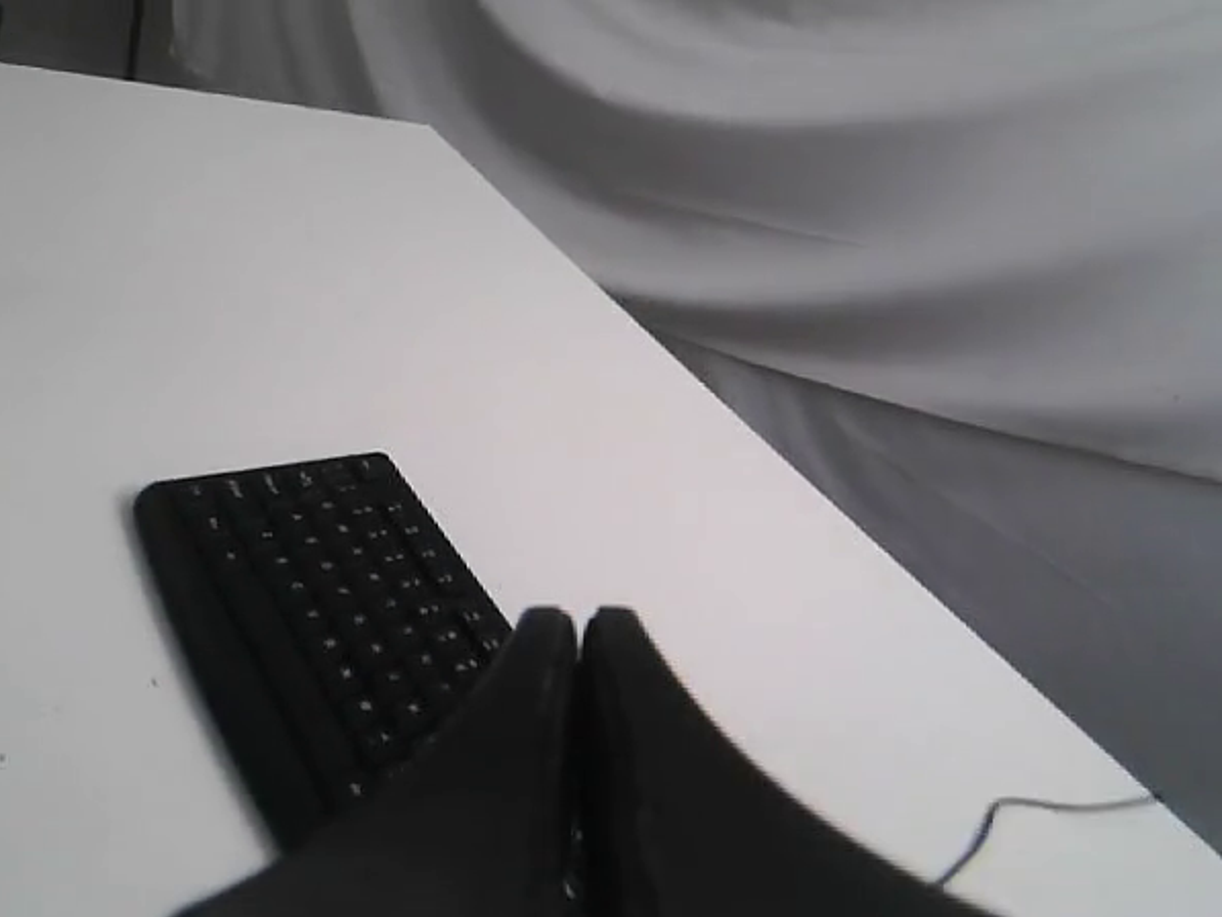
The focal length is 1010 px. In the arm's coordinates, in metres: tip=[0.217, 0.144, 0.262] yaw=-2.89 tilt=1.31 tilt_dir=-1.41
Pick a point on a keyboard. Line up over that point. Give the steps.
Keyboard: at (336, 629)
Where the gripper would land: below the picture
Error right in the picture ≈ -0.016 m
Error up in the picture ≈ 0.257 m
Picture right, in the arm's axes = (cos(yaw), sin(yaw)) = (cos(-2.89), sin(-2.89)) = (-0.969, -0.249)
Picture up, in the arm's axes = (-sin(yaw), cos(yaw)) = (0.249, -0.969)
Move = error right * picture right + error up * picture up = -0.016 * (-0.969, -0.249) + 0.257 * (0.249, -0.969) = (0.079, -0.245) m
New position = tip + move = (0.217, 0.144) + (0.079, -0.245) = (0.296, -0.101) m
Distance to move = sqrt(0.079^2 + (-0.245)^2) = 0.257 m
Lined up before moving (within 0.02 m)? 0.257 >= 0.02, so no
